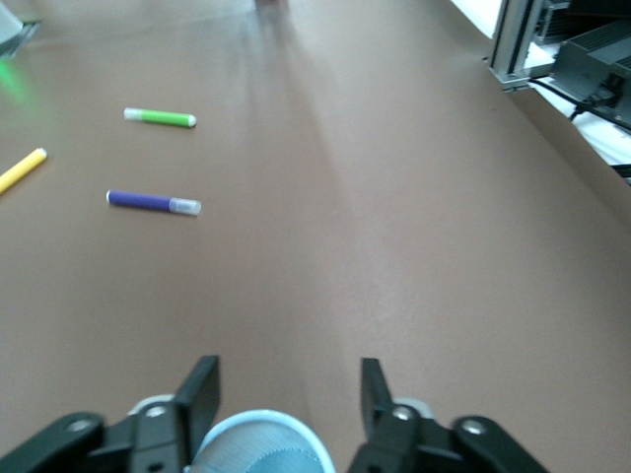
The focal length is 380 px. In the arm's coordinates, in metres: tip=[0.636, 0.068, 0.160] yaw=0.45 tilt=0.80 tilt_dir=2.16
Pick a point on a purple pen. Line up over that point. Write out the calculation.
Purple pen: pixel (153, 202)
Spot straight below the gripper: (332, 445)
Error right in the picture ~ -0.210 m
Error up in the picture ~ 0.273 m
Picture right, in the arm's axes = (cos(yaw), sin(yaw)) = (cos(0.45), sin(0.45)) = (0.900, 0.435)
Picture up, in the arm's axes = (-sin(yaw), cos(yaw)) = (-0.435, 0.900)
Move = error right * picture right + error up * picture up = -0.210 * (0.900, 0.435) + 0.273 * (-0.435, 0.900) = (-0.308, 0.154) m
Target = tip + move = (0.636, 0.068) + (-0.308, 0.154) = (0.328, 0.222) m
Length of the move = sqrt((-0.308)**2 + 0.154**2) = 0.344 m
Already lined up (within 0.02 m)? 0.344 >= 0.02, so no
